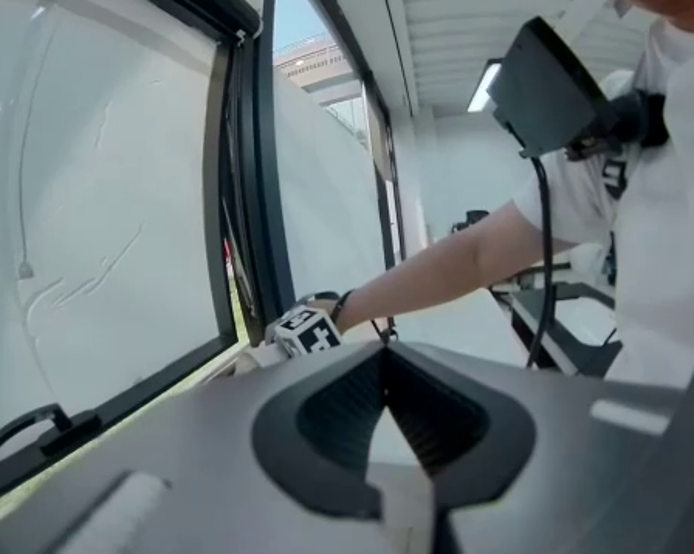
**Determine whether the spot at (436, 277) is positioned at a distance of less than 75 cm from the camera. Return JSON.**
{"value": true}

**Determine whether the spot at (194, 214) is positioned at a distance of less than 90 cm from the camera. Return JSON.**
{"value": true}

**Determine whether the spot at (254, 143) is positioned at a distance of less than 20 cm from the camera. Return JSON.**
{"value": false}

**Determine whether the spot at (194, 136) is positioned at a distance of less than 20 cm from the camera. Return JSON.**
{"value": false}

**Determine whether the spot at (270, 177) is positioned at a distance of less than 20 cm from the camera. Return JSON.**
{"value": false}

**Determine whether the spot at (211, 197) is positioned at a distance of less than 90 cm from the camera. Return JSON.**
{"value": true}

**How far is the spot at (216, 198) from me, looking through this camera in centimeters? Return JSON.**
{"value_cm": 40.0}

